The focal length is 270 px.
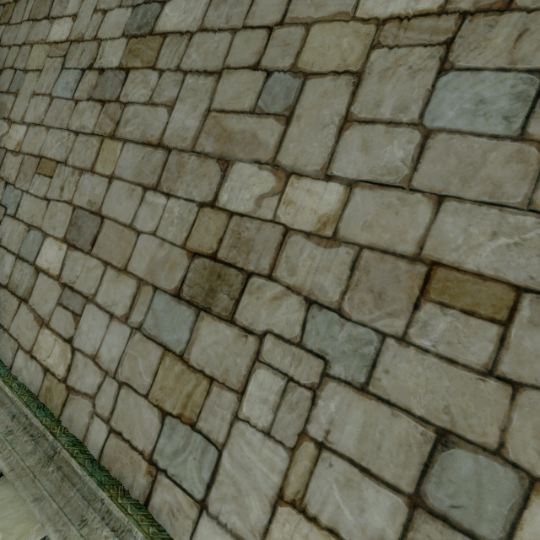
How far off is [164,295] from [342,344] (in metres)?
1.30

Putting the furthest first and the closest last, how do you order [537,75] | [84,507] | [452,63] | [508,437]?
[84,507] → [452,63] → [537,75] → [508,437]

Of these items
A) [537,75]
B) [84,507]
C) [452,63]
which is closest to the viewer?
[537,75]

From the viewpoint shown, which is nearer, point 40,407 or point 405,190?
point 405,190

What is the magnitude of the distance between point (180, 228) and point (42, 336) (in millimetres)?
1741

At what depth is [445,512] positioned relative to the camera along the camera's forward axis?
120 cm

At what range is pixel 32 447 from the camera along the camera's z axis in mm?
2088

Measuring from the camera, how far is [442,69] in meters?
1.49

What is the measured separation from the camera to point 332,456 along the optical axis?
1406 millimetres

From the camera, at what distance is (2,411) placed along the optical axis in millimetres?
2307

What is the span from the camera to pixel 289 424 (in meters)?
1.52

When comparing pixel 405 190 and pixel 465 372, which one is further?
pixel 405 190

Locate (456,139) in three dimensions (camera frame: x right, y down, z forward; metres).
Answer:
(0.97, -0.68, 1.41)

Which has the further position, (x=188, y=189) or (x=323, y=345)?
(x=188, y=189)

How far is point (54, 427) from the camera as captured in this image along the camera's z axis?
2.17 meters

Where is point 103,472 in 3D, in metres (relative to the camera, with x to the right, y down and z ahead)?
(-1.19, 1.45, 1.94)

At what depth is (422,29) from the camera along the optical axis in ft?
5.13

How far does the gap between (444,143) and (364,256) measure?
719 millimetres

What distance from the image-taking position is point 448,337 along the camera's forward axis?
1287 millimetres

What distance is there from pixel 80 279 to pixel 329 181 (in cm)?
227

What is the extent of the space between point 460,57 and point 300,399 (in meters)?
2.06

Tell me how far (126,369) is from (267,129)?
2.03 metres

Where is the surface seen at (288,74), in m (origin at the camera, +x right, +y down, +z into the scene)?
(0.13, -1.36, 1.88)
